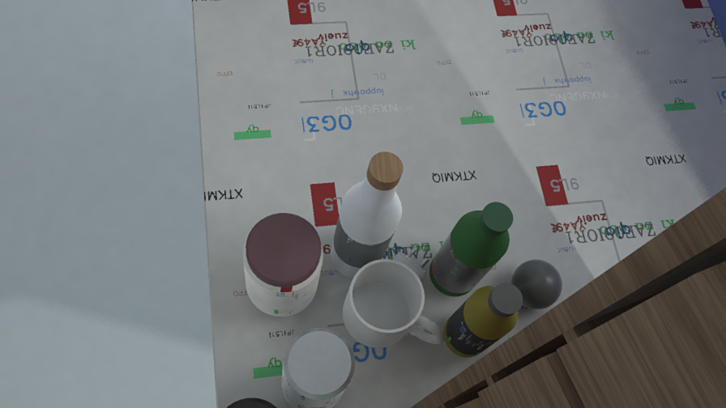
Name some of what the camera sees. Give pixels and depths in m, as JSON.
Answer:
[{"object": "ball", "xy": [537, 283], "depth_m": 0.778}, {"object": "mug", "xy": [387, 305], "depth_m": 0.800}, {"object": "bottle", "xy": [483, 319], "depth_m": 0.685}]

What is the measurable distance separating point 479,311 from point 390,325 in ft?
0.45

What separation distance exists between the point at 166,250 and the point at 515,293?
1.08m

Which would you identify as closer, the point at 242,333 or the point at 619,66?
the point at 242,333

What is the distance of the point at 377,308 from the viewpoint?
31.39 inches

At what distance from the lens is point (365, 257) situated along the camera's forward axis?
745mm

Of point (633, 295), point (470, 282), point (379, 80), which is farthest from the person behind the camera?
point (379, 80)

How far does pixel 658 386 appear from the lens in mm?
231

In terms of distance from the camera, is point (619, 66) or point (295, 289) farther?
point (619, 66)

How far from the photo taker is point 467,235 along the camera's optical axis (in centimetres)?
69.6

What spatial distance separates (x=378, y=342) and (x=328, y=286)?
3.58 inches

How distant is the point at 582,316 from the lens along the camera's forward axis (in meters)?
0.29

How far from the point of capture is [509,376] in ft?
1.15

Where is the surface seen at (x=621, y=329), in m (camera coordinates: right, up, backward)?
(0.088, -0.043, -0.241)

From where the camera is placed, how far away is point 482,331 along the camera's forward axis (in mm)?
693

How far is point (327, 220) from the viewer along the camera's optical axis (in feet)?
2.74

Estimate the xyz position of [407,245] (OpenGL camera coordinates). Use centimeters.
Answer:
(5.3, -4.9, -83.6)

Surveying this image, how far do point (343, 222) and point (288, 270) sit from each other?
0.07 meters
